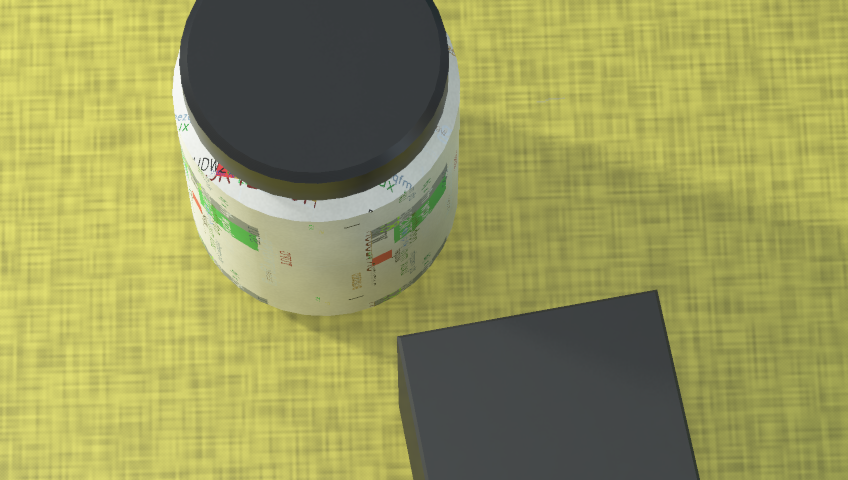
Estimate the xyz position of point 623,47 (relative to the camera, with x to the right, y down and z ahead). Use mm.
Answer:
(53, -51, 930)

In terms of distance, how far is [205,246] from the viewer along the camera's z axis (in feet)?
2.959

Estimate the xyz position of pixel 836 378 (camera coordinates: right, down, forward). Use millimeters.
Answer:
(105, 35, 898)

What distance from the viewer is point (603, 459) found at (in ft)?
2.727

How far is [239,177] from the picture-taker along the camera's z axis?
829 millimetres

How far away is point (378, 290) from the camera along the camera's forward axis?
889 mm

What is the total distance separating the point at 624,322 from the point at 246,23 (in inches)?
4.54

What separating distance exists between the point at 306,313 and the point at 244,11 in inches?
3.89

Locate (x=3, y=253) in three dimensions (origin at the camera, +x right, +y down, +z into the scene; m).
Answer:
(-0.109, 0.004, 0.910)

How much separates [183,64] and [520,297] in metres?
0.126

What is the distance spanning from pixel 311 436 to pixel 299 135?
4.10 inches

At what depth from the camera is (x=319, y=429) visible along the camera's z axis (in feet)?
2.931

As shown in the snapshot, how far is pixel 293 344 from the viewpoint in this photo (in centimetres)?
90.1

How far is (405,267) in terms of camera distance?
88.5 cm

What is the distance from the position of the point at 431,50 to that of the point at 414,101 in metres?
0.014

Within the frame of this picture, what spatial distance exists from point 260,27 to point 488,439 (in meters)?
0.111

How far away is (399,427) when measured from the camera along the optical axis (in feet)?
2.932

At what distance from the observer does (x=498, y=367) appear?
839 millimetres
